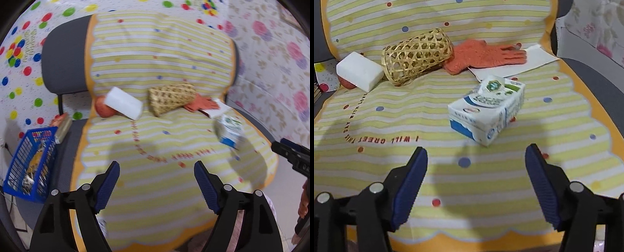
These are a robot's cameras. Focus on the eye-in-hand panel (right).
farther target (point [422, 38], the carton at [486, 107]) = point [422, 38]
point [397, 65] ↔ the carton at [486, 107] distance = 22 centimetres
point [574, 25] depth (from camera) = 58 centimetres
point [375, 93] camera distance = 36 centimetres
